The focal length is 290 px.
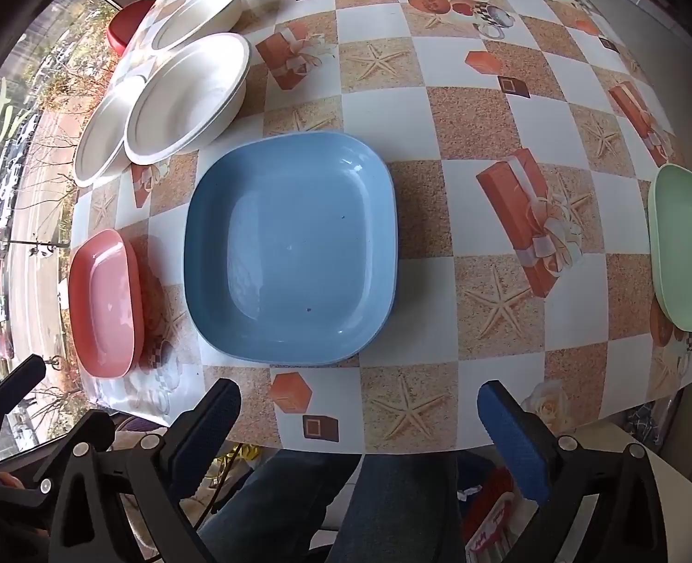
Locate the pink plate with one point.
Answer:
(107, 301)

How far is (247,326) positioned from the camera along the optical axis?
17.8 centimetres

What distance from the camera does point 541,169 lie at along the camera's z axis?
0.153 meters

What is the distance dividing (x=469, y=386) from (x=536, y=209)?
0.124m

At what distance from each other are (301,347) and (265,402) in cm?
5.6

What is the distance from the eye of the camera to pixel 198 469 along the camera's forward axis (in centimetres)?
6.5

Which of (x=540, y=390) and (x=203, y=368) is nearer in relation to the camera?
(x=540, y=390)

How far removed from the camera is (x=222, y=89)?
0.638ft

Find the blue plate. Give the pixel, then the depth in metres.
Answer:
[289,241], 0.177 metres

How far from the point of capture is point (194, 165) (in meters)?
0.200

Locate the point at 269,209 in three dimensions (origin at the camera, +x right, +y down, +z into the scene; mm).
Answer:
(-51, -48, 180)

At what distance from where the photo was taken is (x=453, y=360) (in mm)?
160

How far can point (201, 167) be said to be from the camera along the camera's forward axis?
0.198m

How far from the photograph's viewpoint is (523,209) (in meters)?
0.155

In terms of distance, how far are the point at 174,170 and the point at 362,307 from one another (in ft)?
0.658

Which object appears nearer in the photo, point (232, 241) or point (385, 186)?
point (385, 186)

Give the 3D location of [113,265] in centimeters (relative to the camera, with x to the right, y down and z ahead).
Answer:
(-23.1, -2.0, 21.5)

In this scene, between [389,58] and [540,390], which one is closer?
[540,390]

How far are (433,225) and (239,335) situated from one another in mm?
141
